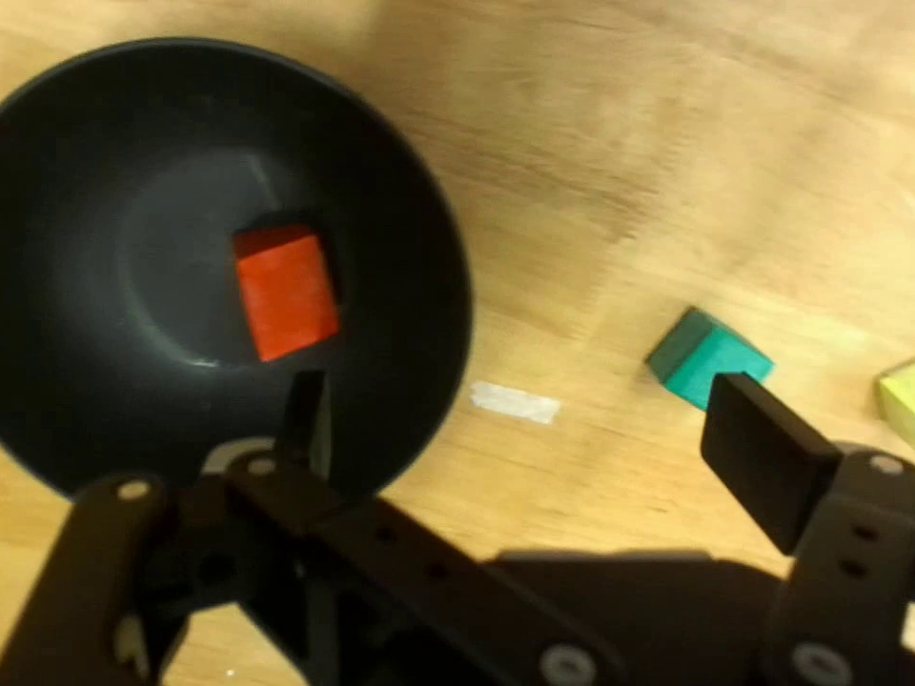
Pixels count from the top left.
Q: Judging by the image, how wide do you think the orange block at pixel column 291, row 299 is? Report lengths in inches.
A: 1.3 in
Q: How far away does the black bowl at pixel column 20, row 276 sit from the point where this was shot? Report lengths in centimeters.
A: 25.6 cm
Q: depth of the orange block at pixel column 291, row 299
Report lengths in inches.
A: 10.4 in
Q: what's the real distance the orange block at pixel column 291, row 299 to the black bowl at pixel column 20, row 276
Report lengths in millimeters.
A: 98 mm
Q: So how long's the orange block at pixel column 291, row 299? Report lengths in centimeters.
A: 4.8 cm
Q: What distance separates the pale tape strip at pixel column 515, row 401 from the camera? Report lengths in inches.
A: 12.4 in
